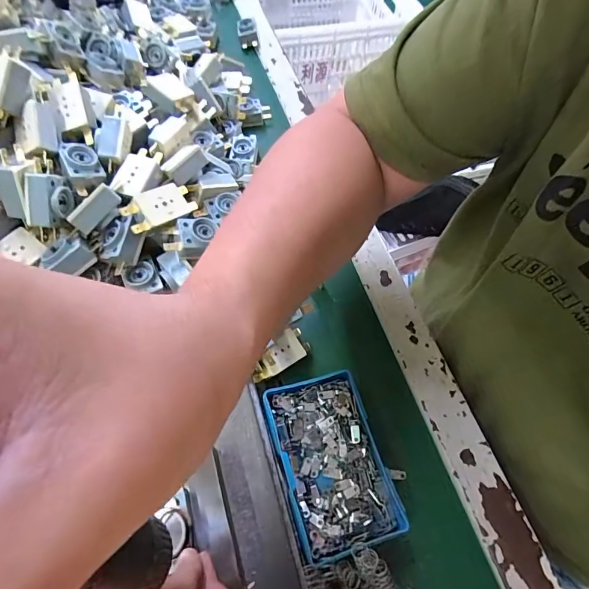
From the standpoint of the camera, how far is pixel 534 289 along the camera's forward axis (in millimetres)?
269

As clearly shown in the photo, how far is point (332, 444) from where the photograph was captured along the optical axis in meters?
0.297

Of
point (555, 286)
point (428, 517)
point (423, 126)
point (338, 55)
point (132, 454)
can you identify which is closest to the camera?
point (132, 454)

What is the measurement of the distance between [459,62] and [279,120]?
0.306 m

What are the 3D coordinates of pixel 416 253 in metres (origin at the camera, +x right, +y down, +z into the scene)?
(0.211, -0.070, 0.681)

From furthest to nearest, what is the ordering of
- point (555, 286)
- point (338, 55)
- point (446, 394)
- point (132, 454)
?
point (338, 55)
point (446, 394)
point (555, 286)
point (132, 454)

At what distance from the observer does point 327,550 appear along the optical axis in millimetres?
255

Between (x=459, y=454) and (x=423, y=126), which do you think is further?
(x=459, y=454)

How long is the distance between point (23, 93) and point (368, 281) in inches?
12.70

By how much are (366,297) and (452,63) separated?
19.5 centimetres

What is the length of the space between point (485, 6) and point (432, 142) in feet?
0.219

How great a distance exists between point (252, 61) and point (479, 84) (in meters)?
0.422

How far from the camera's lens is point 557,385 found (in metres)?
0.280

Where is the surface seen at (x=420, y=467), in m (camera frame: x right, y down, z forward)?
(0.101, 0.139, 0.317)

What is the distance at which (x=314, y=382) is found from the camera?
306 millimetres

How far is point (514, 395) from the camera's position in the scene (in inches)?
12.16

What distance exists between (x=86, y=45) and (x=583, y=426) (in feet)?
1.807

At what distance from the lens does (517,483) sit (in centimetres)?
32.5

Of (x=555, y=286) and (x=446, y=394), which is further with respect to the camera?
(x=446, y=394)

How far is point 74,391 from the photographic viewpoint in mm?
71

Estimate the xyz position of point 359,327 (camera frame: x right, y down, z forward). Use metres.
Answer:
(0.059, 0.031, 0.359)

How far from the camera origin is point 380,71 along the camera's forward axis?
0.779ft
